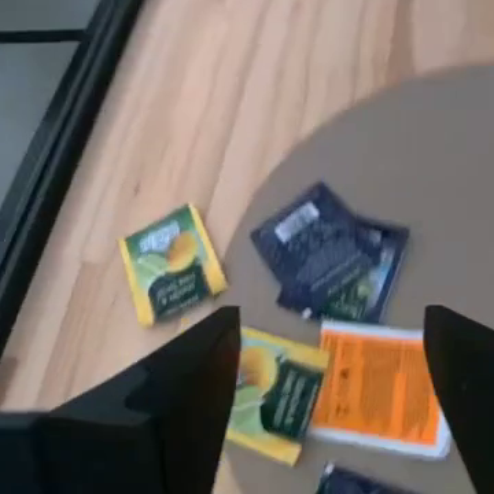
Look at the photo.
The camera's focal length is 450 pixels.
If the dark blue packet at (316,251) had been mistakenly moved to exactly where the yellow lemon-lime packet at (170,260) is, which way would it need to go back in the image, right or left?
Right.
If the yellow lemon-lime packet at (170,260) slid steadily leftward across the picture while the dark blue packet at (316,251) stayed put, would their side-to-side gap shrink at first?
No.
